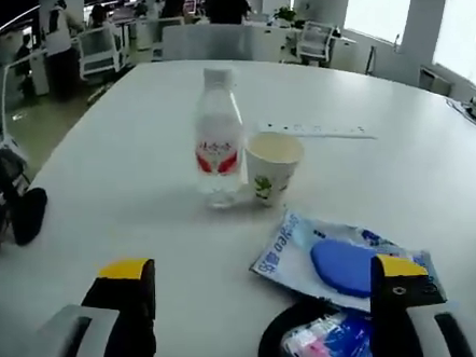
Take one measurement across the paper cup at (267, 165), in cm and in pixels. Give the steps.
Physical size ≈ 8.5 cm
Endpoints: (254, 193), (282, 134)
Apparent size = √((282 - 254)² + (193 - 134)²) = 65 px
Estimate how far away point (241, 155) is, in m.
0.25
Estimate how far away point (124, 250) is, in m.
0.22
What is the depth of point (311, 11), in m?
4.91
